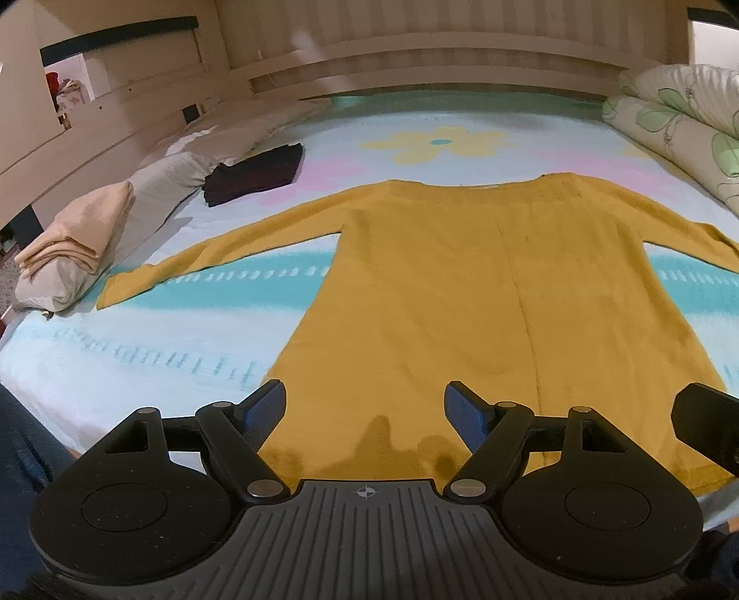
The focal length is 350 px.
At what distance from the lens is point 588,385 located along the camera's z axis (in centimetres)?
19.4

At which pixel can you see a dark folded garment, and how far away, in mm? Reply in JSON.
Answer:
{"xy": [257, 173], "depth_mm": 638}

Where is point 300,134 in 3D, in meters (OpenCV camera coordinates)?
(-0.185, -0.502, 0.867)

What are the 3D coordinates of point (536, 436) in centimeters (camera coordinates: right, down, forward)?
(5.0, 3.7, 8.6)

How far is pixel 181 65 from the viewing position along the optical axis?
0.85m

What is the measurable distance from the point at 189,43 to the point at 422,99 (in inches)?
35.76

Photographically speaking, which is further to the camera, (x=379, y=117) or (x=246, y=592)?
(x=379, y=117)

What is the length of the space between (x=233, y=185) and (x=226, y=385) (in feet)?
1.61

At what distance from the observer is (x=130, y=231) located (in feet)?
1.64

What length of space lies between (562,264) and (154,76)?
48.37 inches

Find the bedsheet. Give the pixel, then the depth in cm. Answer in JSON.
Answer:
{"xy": [153, 365], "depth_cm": 28.7}

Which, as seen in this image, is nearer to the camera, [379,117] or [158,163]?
[158,163]

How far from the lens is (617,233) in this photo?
0.32 m

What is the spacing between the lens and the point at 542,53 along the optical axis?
2.752 ft

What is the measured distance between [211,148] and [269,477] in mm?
904

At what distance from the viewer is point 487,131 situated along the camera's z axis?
0.69 m

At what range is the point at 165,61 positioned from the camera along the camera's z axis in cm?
77.9

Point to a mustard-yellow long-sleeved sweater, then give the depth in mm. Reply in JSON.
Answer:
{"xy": [462, 296], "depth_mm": 290}

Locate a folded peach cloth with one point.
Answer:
(74, 236)

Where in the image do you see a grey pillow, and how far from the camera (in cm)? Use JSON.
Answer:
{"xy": [153, 194], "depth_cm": 56.3}

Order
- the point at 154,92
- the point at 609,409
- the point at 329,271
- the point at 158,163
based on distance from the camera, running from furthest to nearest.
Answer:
1. the point at 154,92
2. the point at 158,163
3. the point at 329,271
4. the point at 609,409

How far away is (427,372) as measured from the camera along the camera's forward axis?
237 mm
